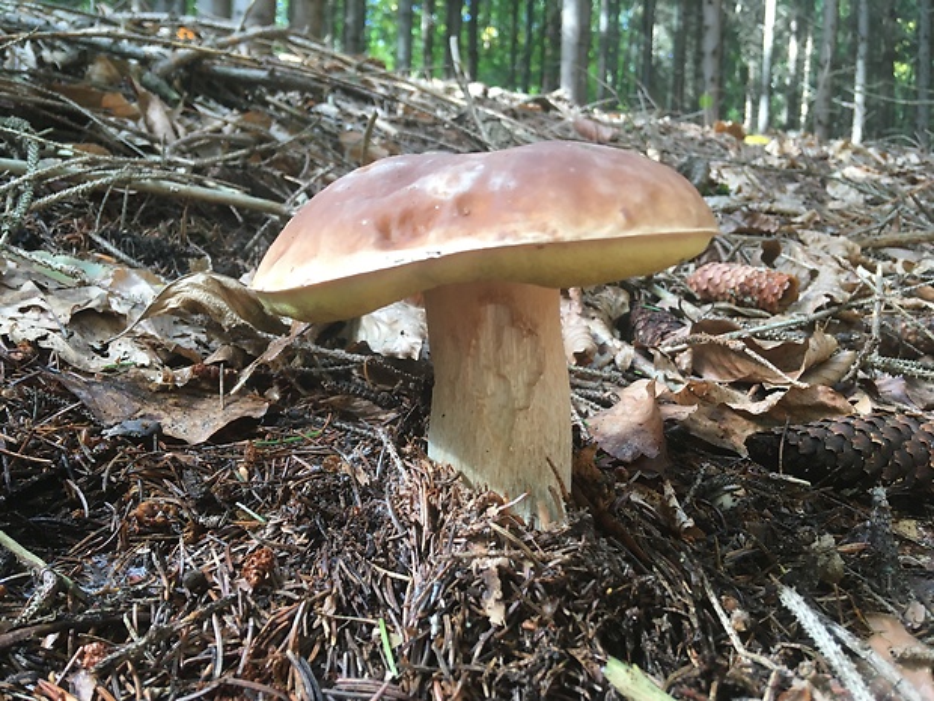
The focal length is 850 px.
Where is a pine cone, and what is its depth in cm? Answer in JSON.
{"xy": [744, 285], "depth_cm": 53.6}
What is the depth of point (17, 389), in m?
0.358
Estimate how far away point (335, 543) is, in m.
0.308
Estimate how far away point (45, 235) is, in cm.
48.9
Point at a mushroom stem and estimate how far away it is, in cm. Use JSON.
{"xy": [500, 391], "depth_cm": 31.4}
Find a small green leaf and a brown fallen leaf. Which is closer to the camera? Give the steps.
Small green leaf: pixel (387, 648), depth ≈ 26.9 cm
Brown fallen leaf: pixel (161, 406), depth ≈ 37.6 cm
Depths: 26.9 < 37.6
Closer to the camera: small green leaf
